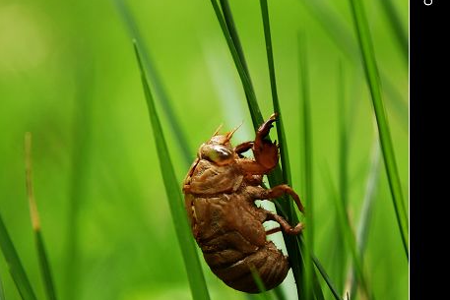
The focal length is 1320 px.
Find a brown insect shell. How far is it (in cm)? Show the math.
Position in the image: (231, 223)
Edges: (200, 149), (257, 290)
Size in pixels = sqrt((257 - 200)^2 + (290 - 149)^2) = 152 px
Real size ≈ 2.9 cm
Depth = focal length * real size / size in pixels = 1320 * 2.9 / 152 = 25.2 cm
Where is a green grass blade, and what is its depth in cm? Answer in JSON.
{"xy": [357, 7], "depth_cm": 22.8}
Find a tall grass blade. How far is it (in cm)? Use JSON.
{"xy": [266, 22], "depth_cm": 22.2}
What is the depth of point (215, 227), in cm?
25.0
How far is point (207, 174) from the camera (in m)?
0.255
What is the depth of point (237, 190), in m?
0.253
